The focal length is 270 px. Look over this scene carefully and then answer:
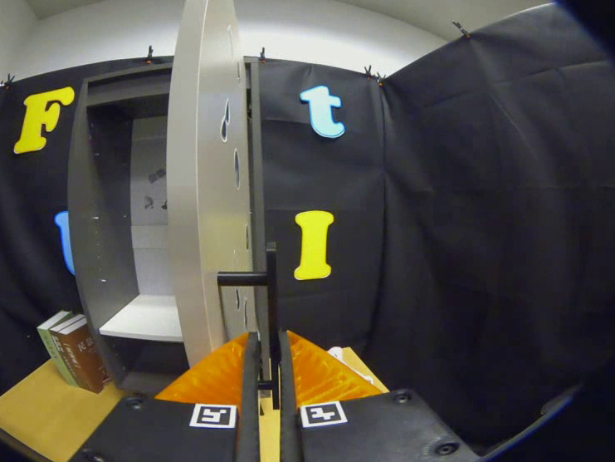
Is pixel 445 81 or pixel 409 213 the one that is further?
pixel 409 213

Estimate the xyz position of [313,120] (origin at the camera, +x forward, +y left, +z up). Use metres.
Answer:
(0.972, -0.034, 0.483)

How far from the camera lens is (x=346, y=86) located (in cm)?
102.0

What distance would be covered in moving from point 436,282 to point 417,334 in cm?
27.3

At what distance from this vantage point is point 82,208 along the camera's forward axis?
346mm

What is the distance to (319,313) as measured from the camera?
1057 millimetres

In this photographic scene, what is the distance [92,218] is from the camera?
379 millimetres

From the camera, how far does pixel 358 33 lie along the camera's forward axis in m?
1.062

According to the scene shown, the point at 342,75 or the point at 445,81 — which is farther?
the point at 342,75

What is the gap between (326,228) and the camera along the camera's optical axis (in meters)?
1.026

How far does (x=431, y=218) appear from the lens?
916mm

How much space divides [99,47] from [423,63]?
130.5 cm

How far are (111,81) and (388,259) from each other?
1.152 meters

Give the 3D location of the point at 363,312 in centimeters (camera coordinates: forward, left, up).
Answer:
(111.0, -24.7, -39.7)

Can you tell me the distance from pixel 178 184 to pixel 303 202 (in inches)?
34.98

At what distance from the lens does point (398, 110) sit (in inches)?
39.54

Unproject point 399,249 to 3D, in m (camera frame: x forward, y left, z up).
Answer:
(1.090, -0.386, -0.091)

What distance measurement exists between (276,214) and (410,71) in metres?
0.866

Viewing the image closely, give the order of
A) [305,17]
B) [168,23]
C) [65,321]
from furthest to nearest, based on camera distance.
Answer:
[305,17]
[168,23]
[65,321]

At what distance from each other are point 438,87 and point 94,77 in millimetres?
1007

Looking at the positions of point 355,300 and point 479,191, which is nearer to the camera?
point 479,191

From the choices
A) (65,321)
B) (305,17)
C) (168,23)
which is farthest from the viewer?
(305,17)

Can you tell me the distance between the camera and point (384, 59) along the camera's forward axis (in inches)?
43.74
